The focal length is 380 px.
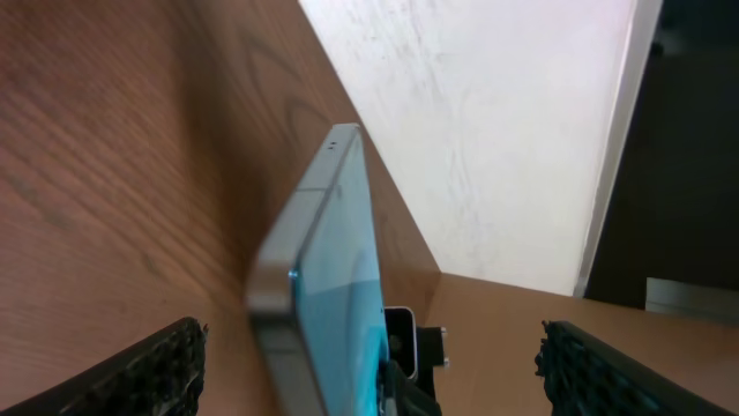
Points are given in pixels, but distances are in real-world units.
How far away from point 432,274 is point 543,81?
72.8 centimetres

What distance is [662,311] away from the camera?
2.904 feet

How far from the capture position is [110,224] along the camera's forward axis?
1.001 ft

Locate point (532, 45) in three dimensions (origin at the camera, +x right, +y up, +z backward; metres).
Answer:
(0.176, 0.179, -0.409)

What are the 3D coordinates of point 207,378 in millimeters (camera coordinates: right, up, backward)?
(-184, -189, -416)

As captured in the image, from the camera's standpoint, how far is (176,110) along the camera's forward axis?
340 mm

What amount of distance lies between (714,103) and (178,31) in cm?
62.1

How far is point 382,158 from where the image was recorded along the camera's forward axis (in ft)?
2.33

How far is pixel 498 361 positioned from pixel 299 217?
1036mm

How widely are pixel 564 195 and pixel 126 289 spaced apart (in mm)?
619

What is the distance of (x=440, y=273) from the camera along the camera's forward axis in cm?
115.5

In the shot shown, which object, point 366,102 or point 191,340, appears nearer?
point 191,340

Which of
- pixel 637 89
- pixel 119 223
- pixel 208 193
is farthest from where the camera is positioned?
pixel 637 89

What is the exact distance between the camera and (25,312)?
0.27m

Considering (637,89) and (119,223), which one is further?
(637,89)

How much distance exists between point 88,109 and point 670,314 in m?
1.14

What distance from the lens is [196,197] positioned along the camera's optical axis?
1.221 feet

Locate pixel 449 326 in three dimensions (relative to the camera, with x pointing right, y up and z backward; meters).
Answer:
(0.220, -0.334, -1.065)

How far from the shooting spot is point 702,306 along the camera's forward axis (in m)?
0.86

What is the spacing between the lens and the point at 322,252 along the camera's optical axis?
2.68 inches

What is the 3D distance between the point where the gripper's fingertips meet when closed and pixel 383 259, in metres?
0.69

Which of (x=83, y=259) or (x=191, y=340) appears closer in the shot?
(x=191, y=340)

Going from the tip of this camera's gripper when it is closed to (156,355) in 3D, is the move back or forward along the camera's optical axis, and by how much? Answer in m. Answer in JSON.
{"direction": "back", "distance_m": 0.018}

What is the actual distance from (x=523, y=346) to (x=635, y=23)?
81.0 cm

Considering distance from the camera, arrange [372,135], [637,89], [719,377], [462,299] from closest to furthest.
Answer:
[637,89], [372,135], [719,377], [462,299]

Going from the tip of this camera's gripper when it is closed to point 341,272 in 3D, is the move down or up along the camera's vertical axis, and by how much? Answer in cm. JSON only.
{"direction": "up", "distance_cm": 2.0}

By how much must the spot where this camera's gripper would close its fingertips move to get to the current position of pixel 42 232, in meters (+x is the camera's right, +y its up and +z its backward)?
(-0.236, 0.016, -0.171)
